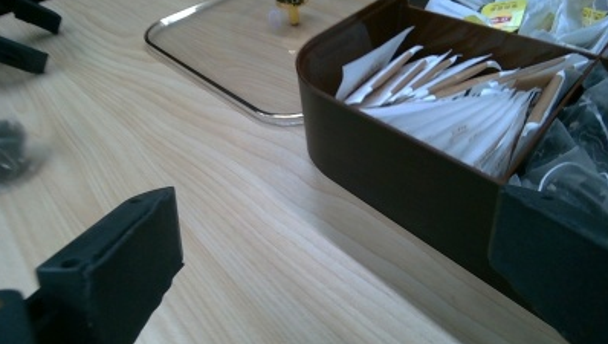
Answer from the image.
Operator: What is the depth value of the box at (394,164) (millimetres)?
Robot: The camera is 152 mm from the box at (394,164).
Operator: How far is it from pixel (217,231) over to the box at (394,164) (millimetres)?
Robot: I get 105 mm.
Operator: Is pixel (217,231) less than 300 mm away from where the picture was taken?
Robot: Yes.
